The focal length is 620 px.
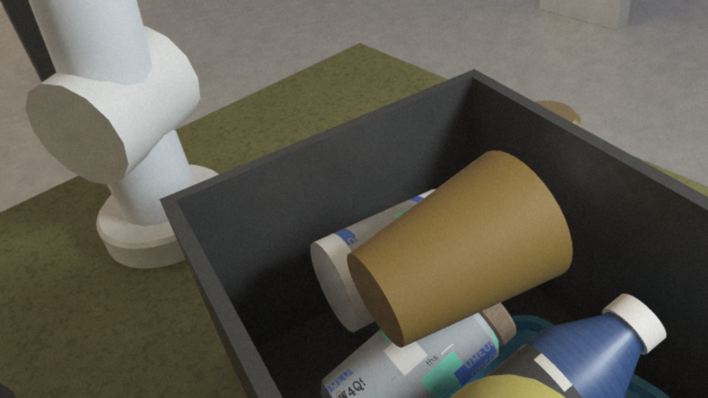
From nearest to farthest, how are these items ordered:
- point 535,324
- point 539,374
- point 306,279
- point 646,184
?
point 539,374, point 646,184, point 535,324, point 306,279

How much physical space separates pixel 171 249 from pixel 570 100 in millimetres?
1871

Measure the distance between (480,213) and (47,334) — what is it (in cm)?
43.5

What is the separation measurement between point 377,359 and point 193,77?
0.339 meters

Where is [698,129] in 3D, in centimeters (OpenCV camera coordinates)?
(108.5, -22.0, 193.6)

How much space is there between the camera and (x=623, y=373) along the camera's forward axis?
0.997 feet

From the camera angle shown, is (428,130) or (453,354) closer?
(453,354)

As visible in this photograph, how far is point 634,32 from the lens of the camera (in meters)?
2.492

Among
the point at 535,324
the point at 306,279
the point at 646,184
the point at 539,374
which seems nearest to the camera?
the point at 539,374

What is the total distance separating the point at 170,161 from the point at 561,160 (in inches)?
14.17

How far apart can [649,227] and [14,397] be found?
15.80 inches

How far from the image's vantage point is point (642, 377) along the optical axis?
1.447ft

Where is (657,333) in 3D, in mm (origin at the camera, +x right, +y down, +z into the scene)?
(155, 69, 313)

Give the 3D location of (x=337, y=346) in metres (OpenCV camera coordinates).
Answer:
(-0.014, 0.121, 0.503)

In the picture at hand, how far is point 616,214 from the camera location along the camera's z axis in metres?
0.395

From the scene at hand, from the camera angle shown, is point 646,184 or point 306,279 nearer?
point 646,184

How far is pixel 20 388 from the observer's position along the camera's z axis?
52.0cm

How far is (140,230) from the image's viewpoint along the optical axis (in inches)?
23.95

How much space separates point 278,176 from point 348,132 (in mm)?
60

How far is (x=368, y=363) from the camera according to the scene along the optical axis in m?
0.385

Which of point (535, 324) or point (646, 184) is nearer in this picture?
point (646, 184)

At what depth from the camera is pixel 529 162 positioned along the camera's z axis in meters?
0.458

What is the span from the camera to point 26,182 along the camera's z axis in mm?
2264
